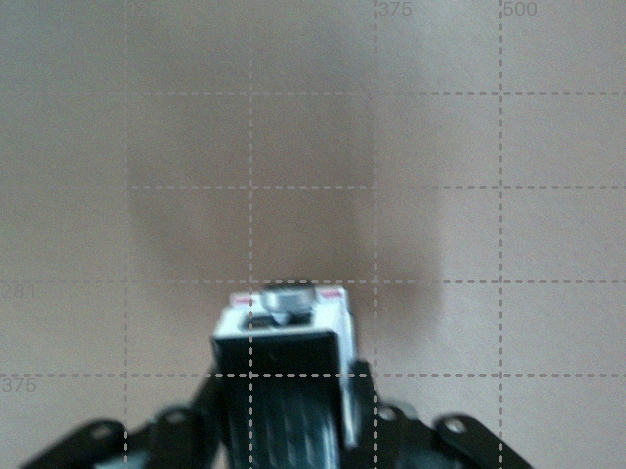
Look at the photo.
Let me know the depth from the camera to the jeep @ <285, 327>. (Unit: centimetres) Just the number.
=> 12.6
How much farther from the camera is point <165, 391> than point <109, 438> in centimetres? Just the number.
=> 8.9
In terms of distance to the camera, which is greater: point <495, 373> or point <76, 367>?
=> point <76, 367>
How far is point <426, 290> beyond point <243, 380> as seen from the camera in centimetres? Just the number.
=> 4.3
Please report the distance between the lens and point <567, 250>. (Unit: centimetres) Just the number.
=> 15.5
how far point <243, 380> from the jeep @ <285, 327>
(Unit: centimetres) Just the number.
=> 2.2
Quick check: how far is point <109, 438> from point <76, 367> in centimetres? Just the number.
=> 11.9
